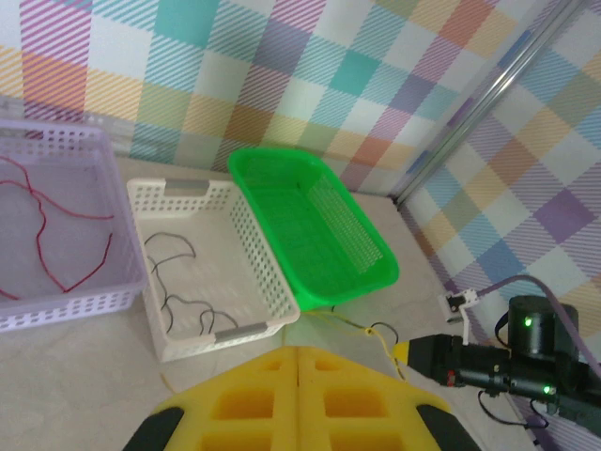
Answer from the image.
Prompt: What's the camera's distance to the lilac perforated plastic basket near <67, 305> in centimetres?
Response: 45.7

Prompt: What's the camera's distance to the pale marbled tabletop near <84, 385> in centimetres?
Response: 45.3

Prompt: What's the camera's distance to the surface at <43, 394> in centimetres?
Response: 42.9

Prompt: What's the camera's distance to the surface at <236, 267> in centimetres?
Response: 67.4

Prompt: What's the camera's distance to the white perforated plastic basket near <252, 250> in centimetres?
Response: 67.2

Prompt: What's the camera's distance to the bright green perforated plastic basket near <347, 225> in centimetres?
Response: 81.8

